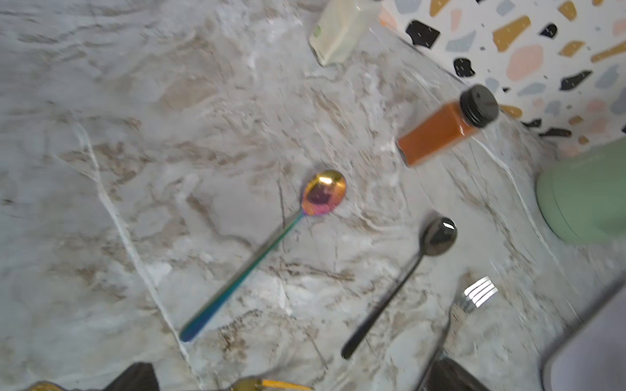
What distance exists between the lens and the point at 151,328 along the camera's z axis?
211 millimetres

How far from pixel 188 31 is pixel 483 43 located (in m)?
0.42

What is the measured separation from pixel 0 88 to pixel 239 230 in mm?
214

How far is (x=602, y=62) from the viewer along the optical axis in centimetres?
46.0

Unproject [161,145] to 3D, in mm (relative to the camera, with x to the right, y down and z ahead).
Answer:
(-139, -42, 260)

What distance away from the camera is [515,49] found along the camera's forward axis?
46.7 centimetres

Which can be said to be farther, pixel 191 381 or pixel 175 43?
pixel 175 43

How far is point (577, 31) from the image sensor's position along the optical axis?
433 mm

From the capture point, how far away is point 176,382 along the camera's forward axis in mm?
207

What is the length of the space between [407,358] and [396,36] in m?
0.43

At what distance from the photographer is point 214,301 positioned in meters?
0.24

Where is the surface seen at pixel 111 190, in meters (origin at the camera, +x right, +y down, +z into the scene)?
(-0.166, -0.004, 0.230)

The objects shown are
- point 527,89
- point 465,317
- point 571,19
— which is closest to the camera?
point 465,317

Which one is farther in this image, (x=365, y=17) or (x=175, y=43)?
(x=365, y=17)

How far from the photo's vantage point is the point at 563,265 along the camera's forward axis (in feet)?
1.59

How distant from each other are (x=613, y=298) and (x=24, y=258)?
79.4cm

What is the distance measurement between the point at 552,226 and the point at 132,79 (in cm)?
61.5

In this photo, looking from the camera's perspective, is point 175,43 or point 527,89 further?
point 527,89

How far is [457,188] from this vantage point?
1.404ft

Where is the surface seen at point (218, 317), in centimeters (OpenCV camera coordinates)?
(-8.0, 9.6, 23.5)

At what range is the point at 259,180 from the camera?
293 mm

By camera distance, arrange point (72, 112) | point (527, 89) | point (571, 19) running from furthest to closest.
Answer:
point (527, 89), point (571, 19), point (72, 112)

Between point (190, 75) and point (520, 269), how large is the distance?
19.28 inches
